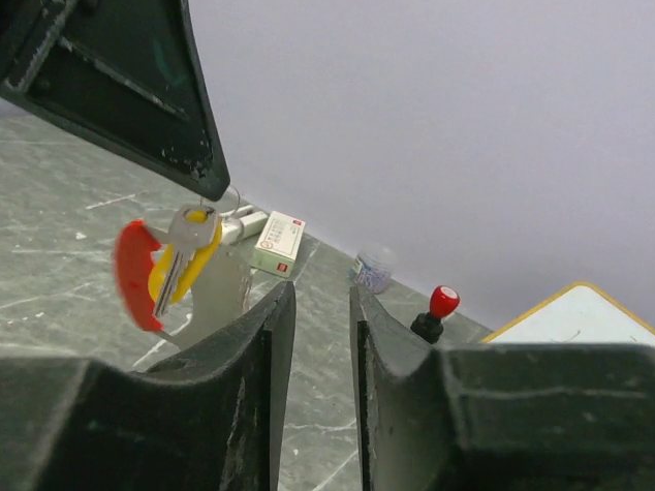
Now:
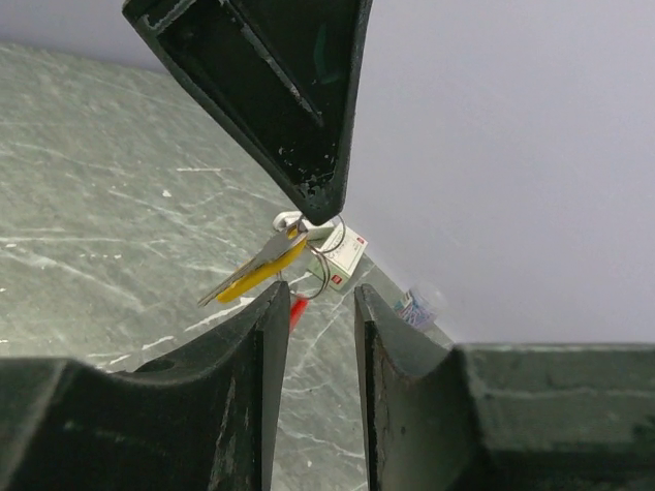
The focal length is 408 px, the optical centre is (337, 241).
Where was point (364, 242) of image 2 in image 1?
[301, 223]
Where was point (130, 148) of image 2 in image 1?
[27, 200]
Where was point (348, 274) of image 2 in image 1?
[292, 258]
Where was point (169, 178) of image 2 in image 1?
[80, 219]
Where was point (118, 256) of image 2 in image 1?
[40, 314]
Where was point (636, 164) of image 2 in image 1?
[528, 73]
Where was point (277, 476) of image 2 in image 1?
hidden
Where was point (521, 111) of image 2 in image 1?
[410, 51]
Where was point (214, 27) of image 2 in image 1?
moved
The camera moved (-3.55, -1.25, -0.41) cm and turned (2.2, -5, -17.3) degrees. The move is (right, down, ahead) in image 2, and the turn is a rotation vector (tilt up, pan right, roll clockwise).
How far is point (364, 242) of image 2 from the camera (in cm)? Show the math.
Same point in image 1: (301, 223)
Lens distortion: small
Corrected for the turn = (301, 223) rotated by (-2.2, 5, 17.3) degrees = (341, 234)
Shift in x = 341 − 364 = -23 px
Pixels from centre = 341 − 337 = 4 px
Depth = (focal length × move right − pixels from centre × move ahead) / shift = (408 × (-3.55) − 4 × (-0.41)) / (-23) = (-1448.4 − (-1.64)) / (-23) = -1446.76 / (-23) = 62.9 cm
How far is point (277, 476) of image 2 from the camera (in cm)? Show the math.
Same point in image 1: hidden, so can't triangulate
Estimated depth ≈ 32.3 cm
